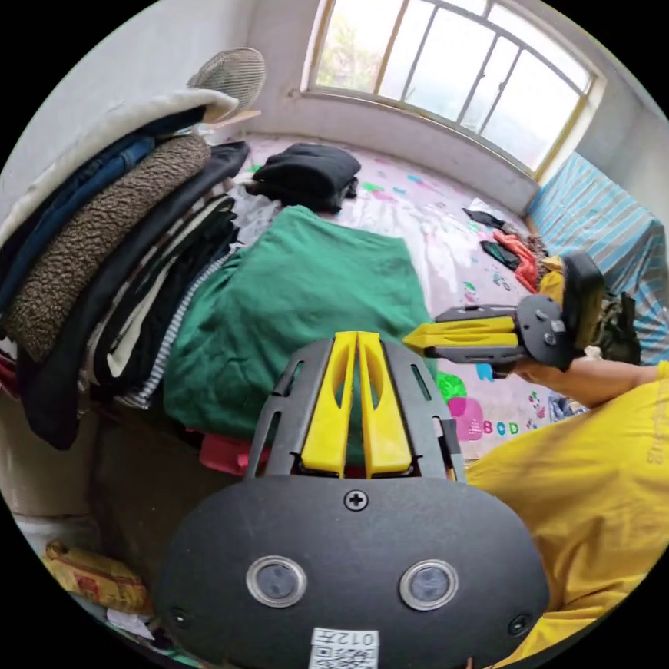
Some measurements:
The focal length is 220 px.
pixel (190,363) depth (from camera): 24.8 cm
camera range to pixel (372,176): 115.2 cm
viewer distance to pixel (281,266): 30.3 cm
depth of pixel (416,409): 7.5 cm
